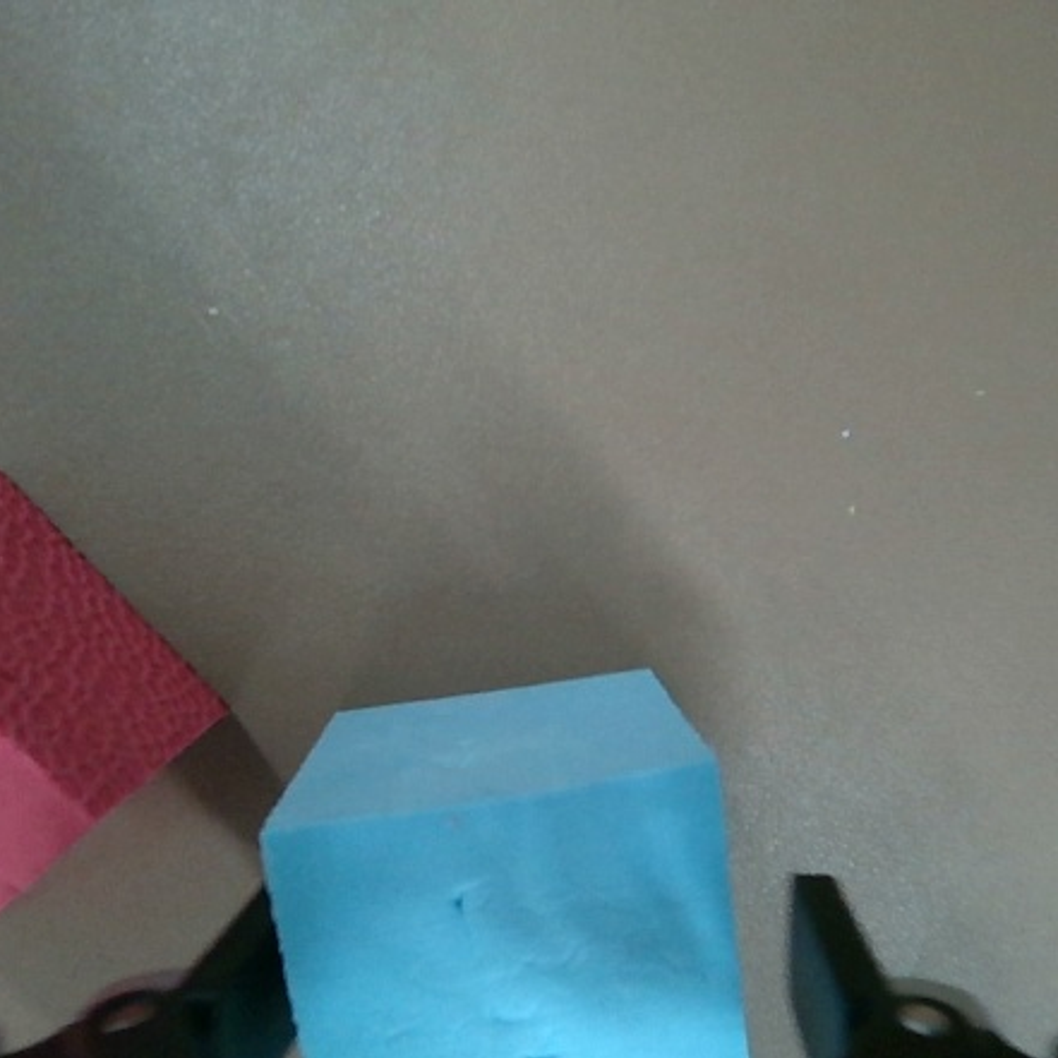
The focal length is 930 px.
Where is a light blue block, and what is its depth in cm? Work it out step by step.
Pixel: (495, 864)
Endpoints: (284, 953), (730, 906)
Apparent size = sqrt((730 - 284)**2 + (953 - 906)**2) = 448 px
Actual size ~ 6.0 cm
Distance from the camera = focal length * actual size / apparent size = 930 * 6.0 / 448 = 12.5 cm
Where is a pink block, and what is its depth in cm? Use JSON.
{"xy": [10, 696], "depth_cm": 12.0}
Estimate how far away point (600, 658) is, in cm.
18.2
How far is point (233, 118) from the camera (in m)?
0.163
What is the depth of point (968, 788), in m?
0.194
